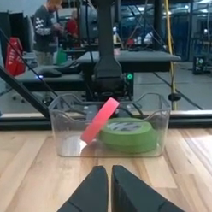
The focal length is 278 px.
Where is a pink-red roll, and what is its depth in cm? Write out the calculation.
Location: (99, 120)
Endpoints: (84, 141), (115, 100)
Apparent size = √((115 - 84)² + (141 - 100)²) = 51 px
True size ≈ 10.9 cm
Depth = focal length × true size / apparent size = 278 × 10.9 / 51 = 59.4 cm
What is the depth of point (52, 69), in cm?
134.4
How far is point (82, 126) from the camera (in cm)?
57.2
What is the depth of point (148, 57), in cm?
126.6
